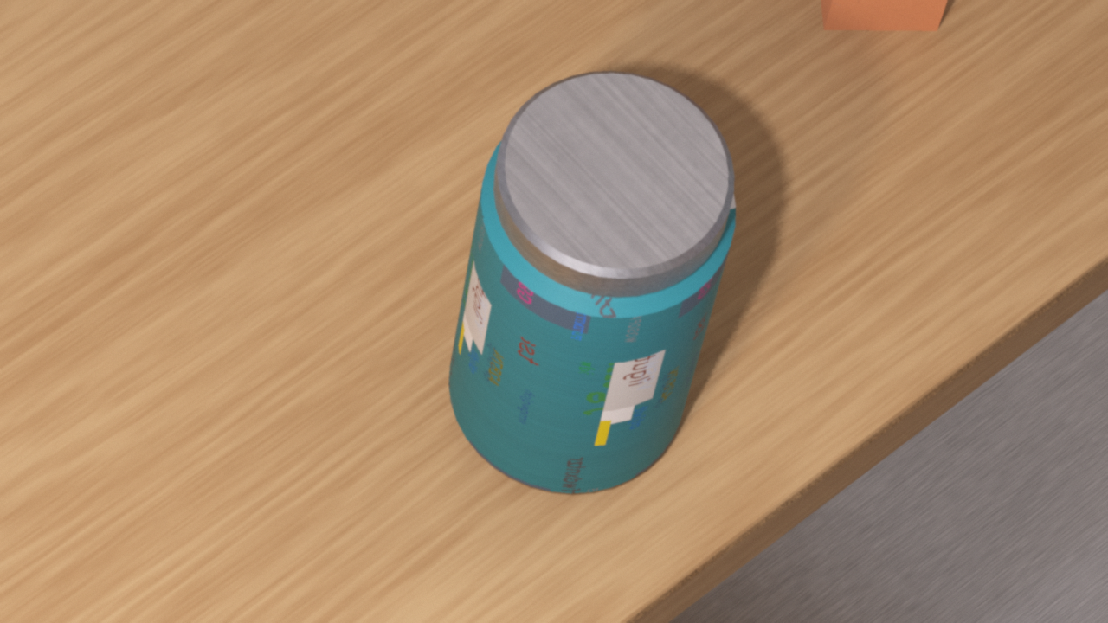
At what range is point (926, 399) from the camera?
1.38m

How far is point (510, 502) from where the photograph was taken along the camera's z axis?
4.402 ft

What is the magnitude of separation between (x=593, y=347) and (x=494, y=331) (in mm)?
36

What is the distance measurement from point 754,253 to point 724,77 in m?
0.06

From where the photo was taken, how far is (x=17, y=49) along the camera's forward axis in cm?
139.8

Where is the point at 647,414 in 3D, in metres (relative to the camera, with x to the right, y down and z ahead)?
(0.028, 0.031, 1.304)

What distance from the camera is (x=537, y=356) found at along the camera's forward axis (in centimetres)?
126.7

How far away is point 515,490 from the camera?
1.34 metres

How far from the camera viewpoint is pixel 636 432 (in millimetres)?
1311

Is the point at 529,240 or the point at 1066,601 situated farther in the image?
the point at 1066,601

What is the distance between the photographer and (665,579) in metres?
1.33

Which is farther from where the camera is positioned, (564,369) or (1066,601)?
(1066,601)

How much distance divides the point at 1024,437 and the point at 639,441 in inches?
37.78

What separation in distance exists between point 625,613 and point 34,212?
0.734 feet

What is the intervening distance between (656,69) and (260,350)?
164mm

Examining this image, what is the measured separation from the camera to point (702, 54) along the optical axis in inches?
56.04

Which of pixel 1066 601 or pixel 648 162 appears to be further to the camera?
pixel 1066 601

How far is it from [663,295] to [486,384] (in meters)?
0.09

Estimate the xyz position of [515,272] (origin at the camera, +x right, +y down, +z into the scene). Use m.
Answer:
(-0.011, -0.011, 1.241)

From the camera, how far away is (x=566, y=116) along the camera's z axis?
1244 mm

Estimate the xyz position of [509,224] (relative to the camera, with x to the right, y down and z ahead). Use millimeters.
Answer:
(-12, -24, 1233)
